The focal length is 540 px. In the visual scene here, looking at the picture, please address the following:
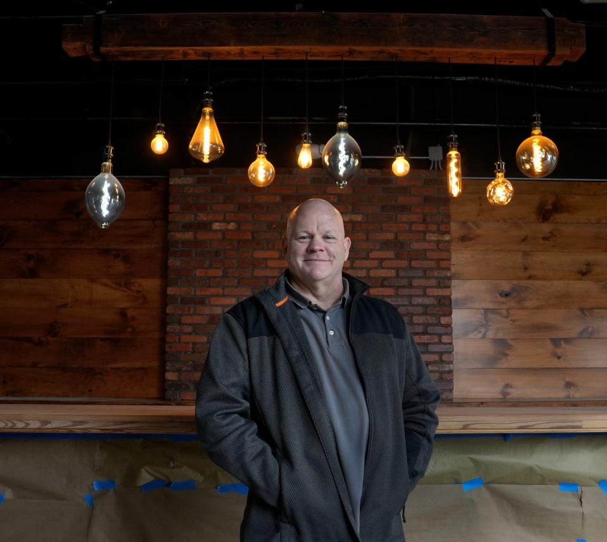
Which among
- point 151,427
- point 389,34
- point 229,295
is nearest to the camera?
point 151,427

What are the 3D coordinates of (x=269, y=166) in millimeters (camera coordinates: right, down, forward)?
(-172, -529, 2764)

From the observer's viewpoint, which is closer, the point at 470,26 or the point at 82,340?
the point at 470,26

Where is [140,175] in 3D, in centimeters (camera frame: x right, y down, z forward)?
(-127, -74, 423)

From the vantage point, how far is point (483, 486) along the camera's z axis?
2.02 metres

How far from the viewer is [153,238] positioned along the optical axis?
4.23 metres

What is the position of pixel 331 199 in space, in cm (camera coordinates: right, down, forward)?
(21, -53, 407)

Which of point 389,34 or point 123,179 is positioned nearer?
point 389,34

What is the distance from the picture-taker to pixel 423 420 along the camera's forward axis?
4.86ft

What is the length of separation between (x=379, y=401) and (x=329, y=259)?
0.40 meters

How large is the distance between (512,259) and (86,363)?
3353mm

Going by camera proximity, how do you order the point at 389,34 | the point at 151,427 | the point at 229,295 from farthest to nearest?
the point at 229,295, the point at 389,34, the point at 151,427

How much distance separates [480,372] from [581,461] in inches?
81.7

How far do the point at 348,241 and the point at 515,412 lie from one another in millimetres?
1020

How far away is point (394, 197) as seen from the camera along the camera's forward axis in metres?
4.09

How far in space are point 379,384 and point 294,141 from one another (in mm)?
3082

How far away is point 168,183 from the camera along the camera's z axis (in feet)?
14.0

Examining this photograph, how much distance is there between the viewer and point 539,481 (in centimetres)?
202

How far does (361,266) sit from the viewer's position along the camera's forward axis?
402cm

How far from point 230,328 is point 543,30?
2.06 metres

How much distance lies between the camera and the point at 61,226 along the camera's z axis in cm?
425

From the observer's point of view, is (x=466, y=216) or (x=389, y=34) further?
(x=466, y=216)

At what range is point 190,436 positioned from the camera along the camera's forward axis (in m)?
1.95
